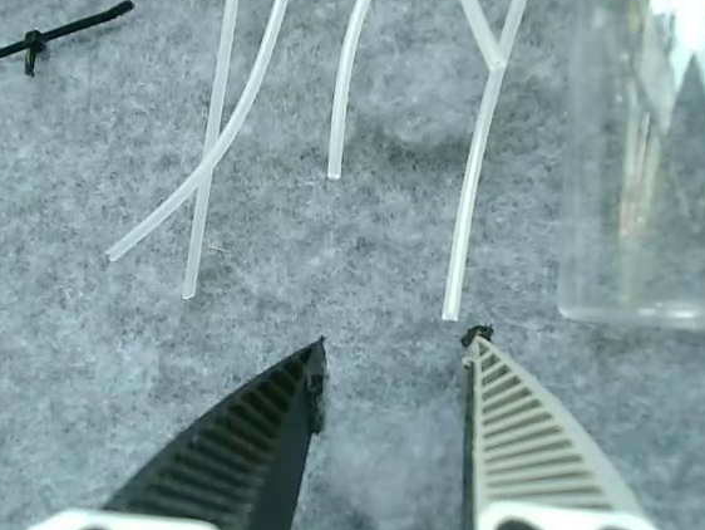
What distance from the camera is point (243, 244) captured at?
147 millimetres

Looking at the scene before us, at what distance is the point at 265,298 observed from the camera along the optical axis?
0.476 ft

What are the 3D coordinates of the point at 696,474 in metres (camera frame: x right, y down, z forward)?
(0.071, 0.043, 0.118)

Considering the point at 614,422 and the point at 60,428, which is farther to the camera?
the point at 60,428

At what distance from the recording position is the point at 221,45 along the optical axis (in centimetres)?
15.2

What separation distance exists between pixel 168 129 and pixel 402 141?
65 mm

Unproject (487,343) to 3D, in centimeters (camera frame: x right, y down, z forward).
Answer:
(2.9, 1.7, 12.1)

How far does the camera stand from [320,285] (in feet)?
0.463

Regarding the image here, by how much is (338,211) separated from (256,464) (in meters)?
0.068

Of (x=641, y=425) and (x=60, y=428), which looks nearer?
(x=641, y=425)

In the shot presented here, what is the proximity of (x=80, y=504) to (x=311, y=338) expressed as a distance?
84 mm

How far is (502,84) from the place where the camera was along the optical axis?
13.1 centimetres

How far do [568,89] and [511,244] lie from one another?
1.42 inches

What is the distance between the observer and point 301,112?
0.474ft

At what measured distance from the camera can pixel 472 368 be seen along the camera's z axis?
117 millimetres

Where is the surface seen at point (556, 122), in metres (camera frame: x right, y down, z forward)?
(0.045, -0.032, 0.128)

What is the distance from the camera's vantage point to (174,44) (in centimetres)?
15.6

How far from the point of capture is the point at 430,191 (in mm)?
135

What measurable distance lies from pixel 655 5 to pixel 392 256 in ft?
0.256

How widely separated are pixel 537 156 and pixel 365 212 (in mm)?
41

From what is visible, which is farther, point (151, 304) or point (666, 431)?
point (151, 304)
